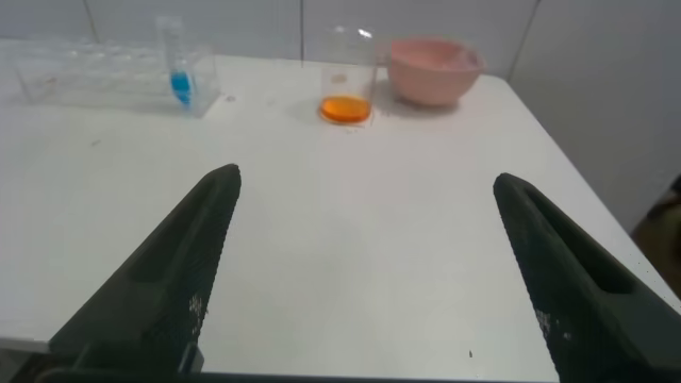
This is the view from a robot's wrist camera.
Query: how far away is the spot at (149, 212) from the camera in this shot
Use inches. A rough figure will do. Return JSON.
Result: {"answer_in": 13}
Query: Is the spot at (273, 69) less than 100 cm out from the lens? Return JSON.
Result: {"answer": true}
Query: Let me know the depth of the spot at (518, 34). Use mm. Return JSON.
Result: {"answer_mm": 615}
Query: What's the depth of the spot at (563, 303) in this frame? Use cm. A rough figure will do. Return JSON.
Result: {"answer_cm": 8}
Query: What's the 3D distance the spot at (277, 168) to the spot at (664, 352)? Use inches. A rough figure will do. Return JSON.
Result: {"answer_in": 14}
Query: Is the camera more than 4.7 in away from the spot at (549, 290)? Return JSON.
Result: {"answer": false}
